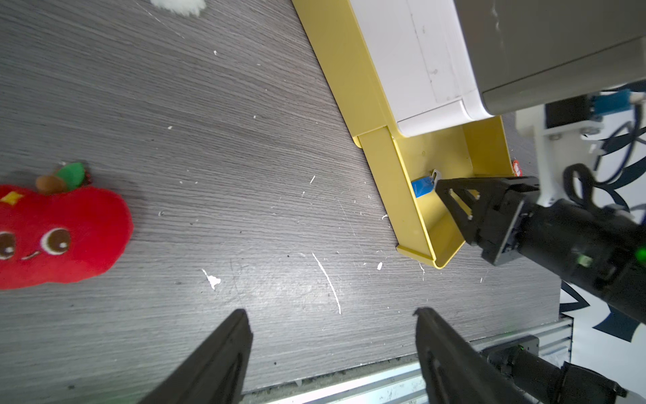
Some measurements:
Q1. How far to the side of the end effector does the red plush lie?
1) 15.5 cm right
2) 15.5 cm left
A1. 2

Q2. Give the along-axis distance from the fingertip plane to the red plush.
1) 2.5 cm
2) 4.6 cm
A2. 2

Q3. I'm the arm. In my wrist camera, how far is the red plush above or below where I'm pointing?
A3. 0.9 cm up

